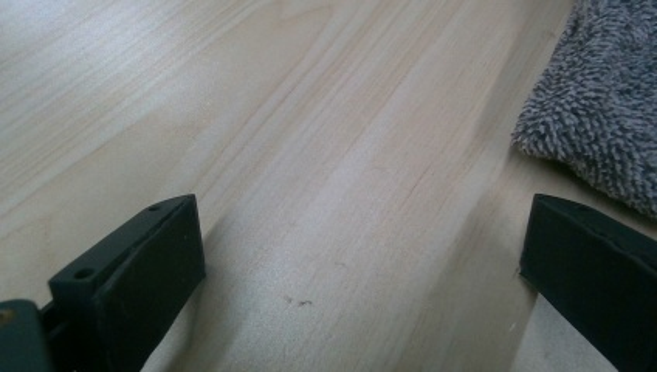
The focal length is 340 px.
Prompt: How far are the towel located at (595, 109) and the spot at (174, 189) from each other? Roughly is fine.
Response: I get 13 cm.

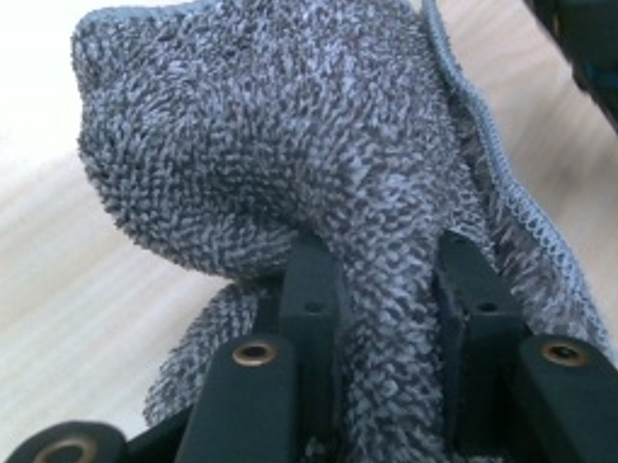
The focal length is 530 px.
Prompt: How far are the cloth located at (299, 129) and the spot at (32, 372) from each other? Roughly is fine.
Response: I get 17 cm.

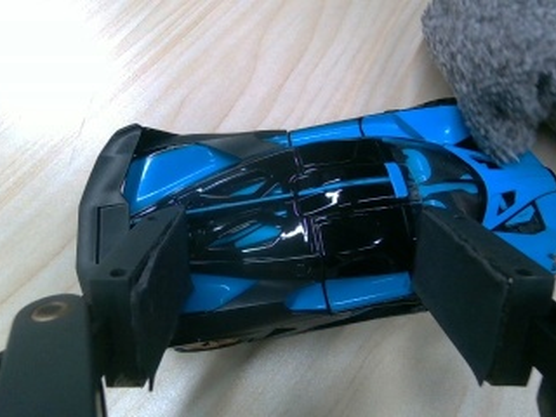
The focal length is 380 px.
Prompt: How far are the spot at (409, 113) and the blue toy car located at (324, 226) from each other? Roughly is fine.
Response: I get 6 cm.

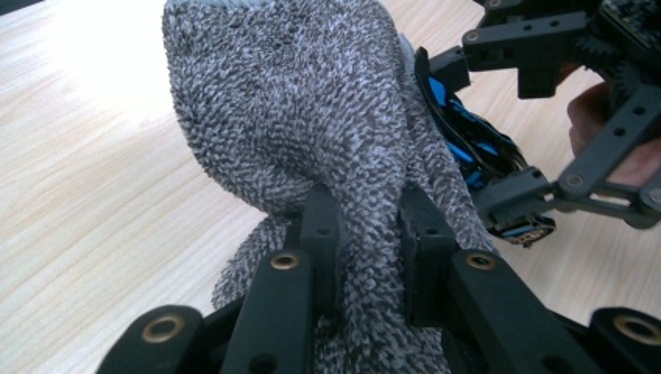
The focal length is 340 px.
Prompt: How far are the spot at (214, 127) and the cloth located at (312, 109) from each other? Roughly is fine.
Response: I get 3 cm.

